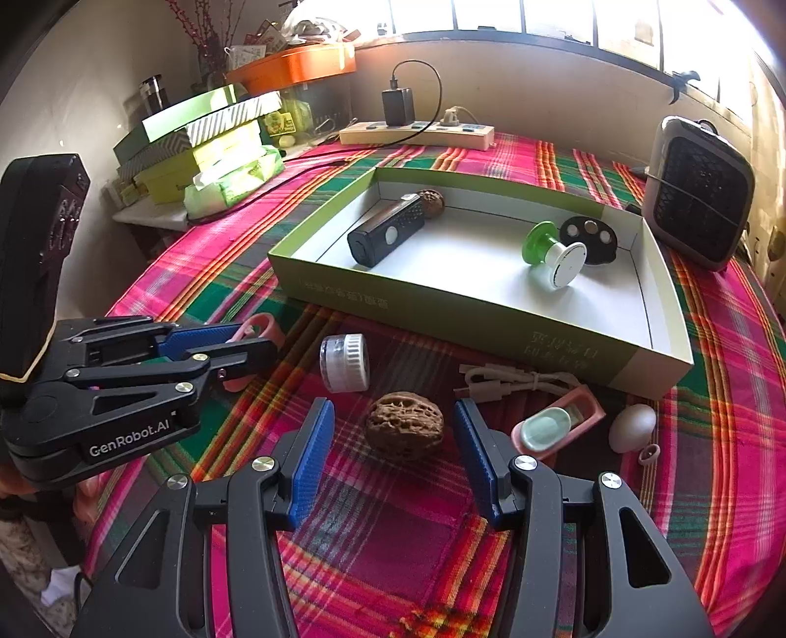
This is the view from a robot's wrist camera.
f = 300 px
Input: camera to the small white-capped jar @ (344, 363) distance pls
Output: 12.7 centimetres.
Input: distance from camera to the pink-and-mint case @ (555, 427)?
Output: 9.9 centimetres.
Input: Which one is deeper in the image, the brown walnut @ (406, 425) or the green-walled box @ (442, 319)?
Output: The green-walled box.
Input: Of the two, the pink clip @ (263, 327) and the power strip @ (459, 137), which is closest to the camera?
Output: The pink clip.
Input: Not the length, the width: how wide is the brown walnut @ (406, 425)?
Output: 3.0 centimetres.
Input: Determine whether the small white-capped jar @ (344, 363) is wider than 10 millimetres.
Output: Yes.
